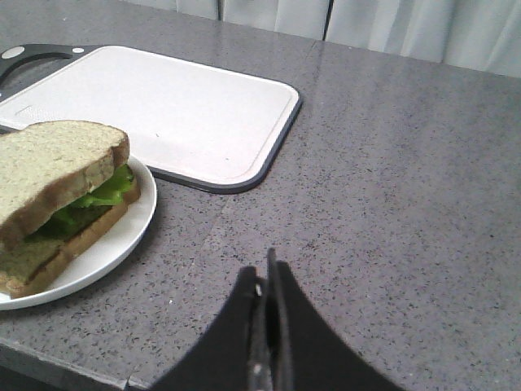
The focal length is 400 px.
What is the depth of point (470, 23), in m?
0.64
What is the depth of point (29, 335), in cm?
25.4
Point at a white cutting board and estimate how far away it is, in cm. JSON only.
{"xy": [205, 125], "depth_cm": 45.1}
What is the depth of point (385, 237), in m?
0.35
